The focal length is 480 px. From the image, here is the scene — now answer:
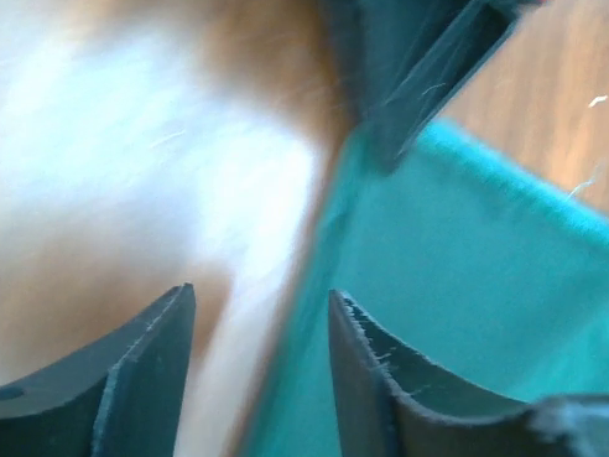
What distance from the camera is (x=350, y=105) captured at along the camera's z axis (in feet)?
0.675

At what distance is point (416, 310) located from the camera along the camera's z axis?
9.18 inches

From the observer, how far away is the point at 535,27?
27.1 cm

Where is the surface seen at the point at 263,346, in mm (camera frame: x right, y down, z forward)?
(-17, 49, 201)

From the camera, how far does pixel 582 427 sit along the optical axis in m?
0.033

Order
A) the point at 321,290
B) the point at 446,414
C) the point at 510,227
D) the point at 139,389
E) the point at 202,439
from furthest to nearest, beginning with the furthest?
the point at 510,227 → the point at 321,290 → the point at 202,439 → the point at 139,389 → the point at 446,414

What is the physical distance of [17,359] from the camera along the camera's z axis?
0.162 metres

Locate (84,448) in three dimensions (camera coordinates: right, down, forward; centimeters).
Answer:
(-3.0, 3.0, 6.5)

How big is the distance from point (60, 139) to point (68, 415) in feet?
0.439

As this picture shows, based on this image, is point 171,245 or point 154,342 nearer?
point 154,342

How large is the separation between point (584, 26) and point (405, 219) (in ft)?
0.578

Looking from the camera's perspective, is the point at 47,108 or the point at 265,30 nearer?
the point at 47,108

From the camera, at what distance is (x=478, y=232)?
25.0cm

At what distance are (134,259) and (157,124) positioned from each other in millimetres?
52

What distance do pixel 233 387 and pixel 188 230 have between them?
0.216 feet

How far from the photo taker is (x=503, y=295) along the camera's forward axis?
25.6cm

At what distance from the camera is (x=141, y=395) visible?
92 millimetres

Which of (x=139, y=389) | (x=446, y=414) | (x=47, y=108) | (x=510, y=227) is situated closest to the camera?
(x=446, y=414)

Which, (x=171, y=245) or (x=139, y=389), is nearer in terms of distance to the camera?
(x=139, y=389)

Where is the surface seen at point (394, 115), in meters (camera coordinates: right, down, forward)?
(0.036, -0.045, 0.195)

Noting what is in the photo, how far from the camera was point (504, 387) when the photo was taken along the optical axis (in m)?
0.256

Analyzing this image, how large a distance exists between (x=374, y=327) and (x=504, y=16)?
0.132 meters

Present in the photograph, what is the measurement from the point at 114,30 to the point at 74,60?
0.062ft
